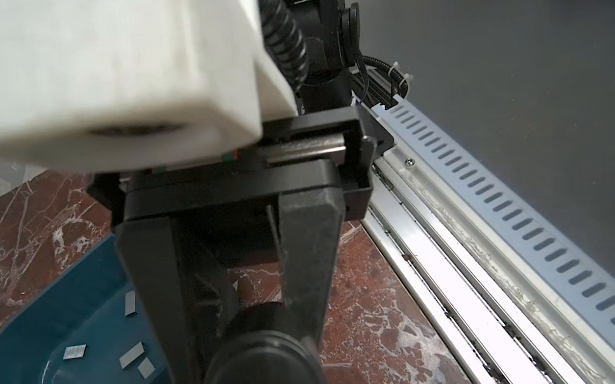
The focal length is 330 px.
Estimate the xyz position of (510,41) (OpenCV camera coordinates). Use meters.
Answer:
(0.248, -0.172, 0.457)

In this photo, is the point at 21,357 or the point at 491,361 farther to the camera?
the point at 21,357

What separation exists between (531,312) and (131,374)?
0.36m

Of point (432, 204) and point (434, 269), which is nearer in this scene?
point (434, 269)

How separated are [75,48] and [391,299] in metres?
0.30

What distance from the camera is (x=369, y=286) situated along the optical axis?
311 mm

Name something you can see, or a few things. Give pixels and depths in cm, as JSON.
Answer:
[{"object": "staples", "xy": [75, 352], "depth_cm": 32.3}]

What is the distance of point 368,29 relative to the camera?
21.85 inches

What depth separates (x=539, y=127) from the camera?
0.37m

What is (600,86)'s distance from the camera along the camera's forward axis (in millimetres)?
386

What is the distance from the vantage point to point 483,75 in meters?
0.43

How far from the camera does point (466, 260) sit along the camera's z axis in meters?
0.31

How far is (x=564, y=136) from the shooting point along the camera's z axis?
0.36 meters

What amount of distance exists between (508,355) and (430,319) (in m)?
0.06

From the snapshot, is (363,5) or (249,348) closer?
(249,348)

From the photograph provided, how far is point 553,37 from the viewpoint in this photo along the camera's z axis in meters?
0.44

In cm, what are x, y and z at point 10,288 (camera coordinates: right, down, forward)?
(-41.7, 12.6, 40.9)

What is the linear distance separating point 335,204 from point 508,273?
0.842 ft
